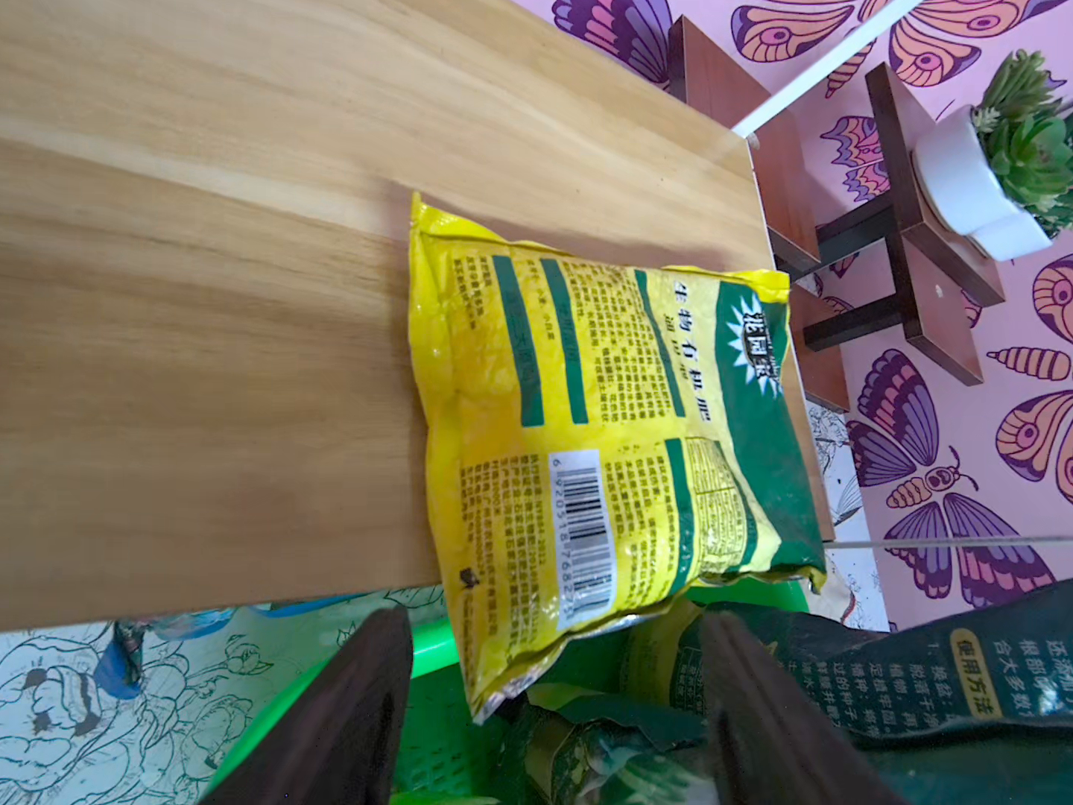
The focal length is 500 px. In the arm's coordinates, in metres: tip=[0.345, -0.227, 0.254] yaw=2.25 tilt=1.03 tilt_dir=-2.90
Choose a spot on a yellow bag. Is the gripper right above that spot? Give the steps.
Yellow bag: at (618, 480)
Spot straight below the gripper: (509, 634)
Gap right in the picture ≈ 0.022 m
Gap up in the picture ≈ 0.031 m
Picture right, in the arm's axes = (cos(yaw), sin(yaw)) = (cos(2.25), sin(2.25)) = (-0.628, 0.778)
Picture up, in the arm's axes = (-sin(yaw), cos(yaw)) = (-0.778, -0.628)
Move = gap right × picture right + gap up × picture up = 0.022 × (-0.628, 0.778) + 0.031 × (-0.778, -0.628) = (-0.038, -0.002) m
Target = tip + move = (0.345, -0.227) + (-0.038, -0.002) = (0.307, -0.229) m
Length of the move = √((-0.038)² + (-0.002)²) = 0.038 m
Lined up (within 0.02 m)? 0.038 ≥ 0.02, so no
